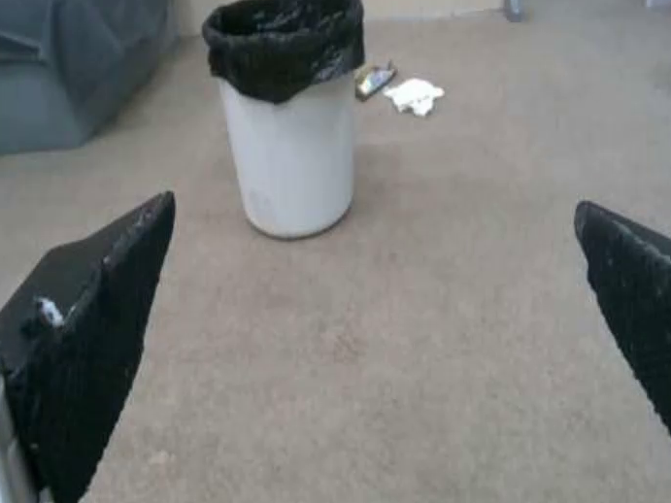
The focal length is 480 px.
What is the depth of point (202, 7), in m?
1.752
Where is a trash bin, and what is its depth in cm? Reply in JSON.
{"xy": [286, 54], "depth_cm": 64.6}
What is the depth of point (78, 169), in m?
1.061
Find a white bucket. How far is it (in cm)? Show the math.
Pixel: (292, 147)
Endpoints: (234, 160), (353, 154)
Size in the image = √((353 - 234)² + (160 - 154)²) = 119 px
Real size ≈ 19.3 cm
Distance from the camera = focal length × real size / size in the image = 480 × 19.3 / 119 = 77.8 cm
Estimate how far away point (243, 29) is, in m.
0.824
